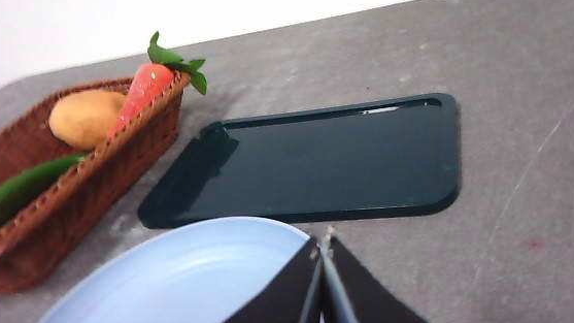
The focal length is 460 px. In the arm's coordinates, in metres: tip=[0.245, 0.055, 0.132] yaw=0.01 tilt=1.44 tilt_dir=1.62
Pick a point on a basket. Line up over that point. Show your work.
Basket: pixel (46, 213)
Going straight down, the gripper lands: below the image
Gap right in the image ≈ -0.215 m
Gap up in the image ≈ 0.166 m
Image right, in the arm's axes = (cos(yaw), sin(yaw)) = (cos(0.01), sin(0.01)) = (1.000, 0.010)
Image up, in the arm's axes = (-sin(yaw), cos(yaw)) = (-0.010, 1.000)
Move = gap right · image right + gap up · image up = -0.215 · (1.000, 0.010) + 0.166 · (-0.010, 1.000) = (-0.217, 0.164) m
Goal = tip + move = (0.245, 0.055) + (-0.217, 0.164) = (0.028, 0.219) m
Length of the move = √((-0.217)² + 0.164²) = 0.272 m
Lined up before moving (within 0.02 m)? 0.272 ≥ 0.02, so no
